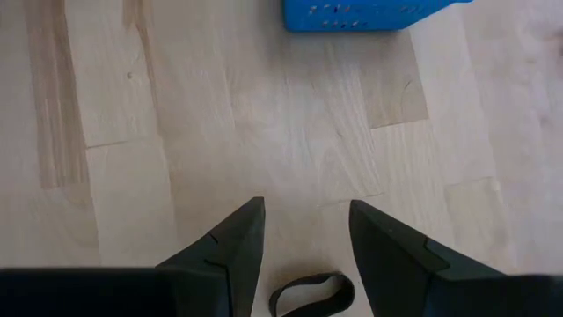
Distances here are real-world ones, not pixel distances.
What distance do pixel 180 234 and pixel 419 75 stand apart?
8.03 inches

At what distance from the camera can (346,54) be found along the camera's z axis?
207 millimetres

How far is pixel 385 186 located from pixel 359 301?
3.19 inches

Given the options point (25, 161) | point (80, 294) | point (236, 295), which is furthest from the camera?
point (25, 161)

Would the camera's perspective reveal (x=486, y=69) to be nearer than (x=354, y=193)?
No

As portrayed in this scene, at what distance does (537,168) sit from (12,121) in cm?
36.8

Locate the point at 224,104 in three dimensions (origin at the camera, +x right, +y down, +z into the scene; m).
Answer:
(-0.038, -0.038, 0.192)

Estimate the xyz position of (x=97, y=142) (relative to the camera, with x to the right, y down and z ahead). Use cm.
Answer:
(-11.6, -1.2, 17.8)

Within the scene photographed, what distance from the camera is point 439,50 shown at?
0.218 m

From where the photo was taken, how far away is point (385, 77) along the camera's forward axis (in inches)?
8.26

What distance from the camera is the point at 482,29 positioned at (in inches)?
8.87

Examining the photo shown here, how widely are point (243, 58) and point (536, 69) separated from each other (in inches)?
9.24

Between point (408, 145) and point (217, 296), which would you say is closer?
point (217, 296)

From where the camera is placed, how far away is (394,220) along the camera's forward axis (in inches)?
3.41

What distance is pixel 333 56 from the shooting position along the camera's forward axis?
206 millimetres

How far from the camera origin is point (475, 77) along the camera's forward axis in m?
0.221

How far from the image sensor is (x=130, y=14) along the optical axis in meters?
0.188
